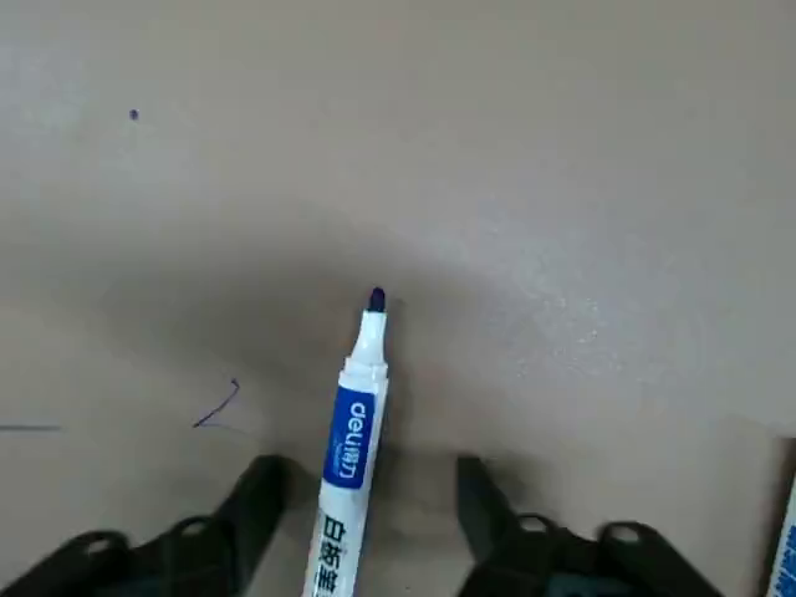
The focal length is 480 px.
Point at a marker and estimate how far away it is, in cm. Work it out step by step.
Location: (351, 435)
Edges: (329, 440), (377, 448)
Apparent span = sqrt((377 - 329)^2 + (448 - 440)^2) = 49 px
True span: about 1.4 cm
Distance from the camera = focal length * true span / apparent span = 480 * 1.4 / 49 = 13.7 cm
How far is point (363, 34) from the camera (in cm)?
15.2
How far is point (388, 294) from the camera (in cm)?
15.1
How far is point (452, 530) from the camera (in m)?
0.150
